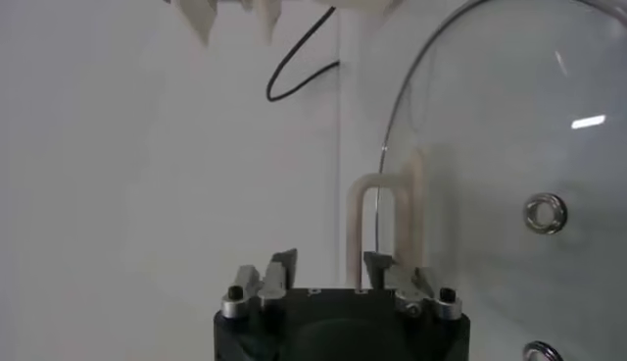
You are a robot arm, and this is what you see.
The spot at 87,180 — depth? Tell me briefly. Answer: About 52.3cm.
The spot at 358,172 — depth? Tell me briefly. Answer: About 49.0cm.
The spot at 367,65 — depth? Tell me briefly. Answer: About 44.2cm.
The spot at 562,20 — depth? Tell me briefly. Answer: About 15.3cm.
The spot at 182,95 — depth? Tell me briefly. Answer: About 55.9cm.
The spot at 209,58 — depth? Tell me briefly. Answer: About 57.2cm.
